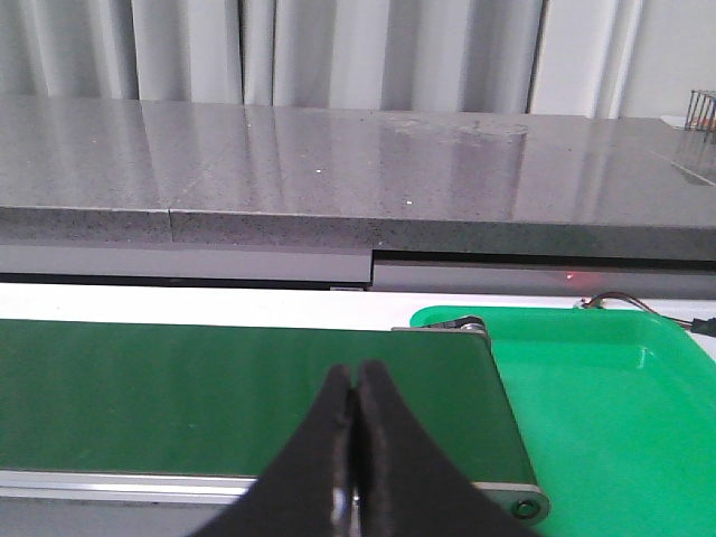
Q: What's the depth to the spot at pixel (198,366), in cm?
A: 39
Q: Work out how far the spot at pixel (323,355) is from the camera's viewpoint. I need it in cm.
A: 41
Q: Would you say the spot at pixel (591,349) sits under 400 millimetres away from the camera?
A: No.
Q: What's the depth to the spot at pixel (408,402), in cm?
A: 37
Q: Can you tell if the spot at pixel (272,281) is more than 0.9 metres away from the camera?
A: No.
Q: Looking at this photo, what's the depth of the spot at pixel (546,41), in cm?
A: 111
